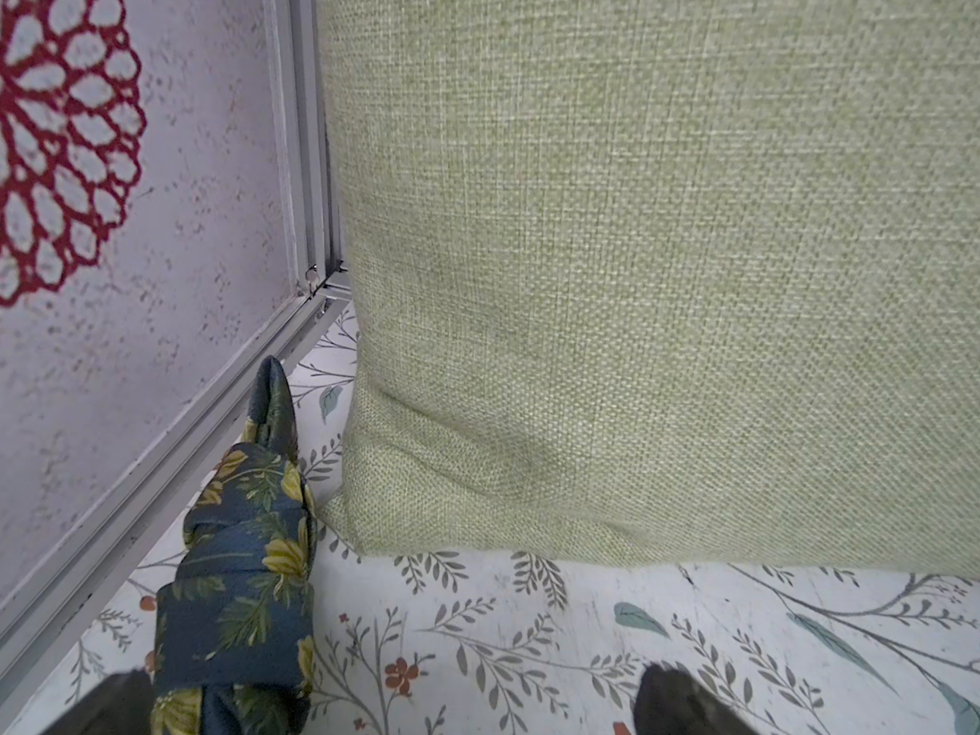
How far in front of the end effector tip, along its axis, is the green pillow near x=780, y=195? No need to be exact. About 7 cm
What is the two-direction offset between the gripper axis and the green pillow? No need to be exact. 9 cm right, 7 cm up
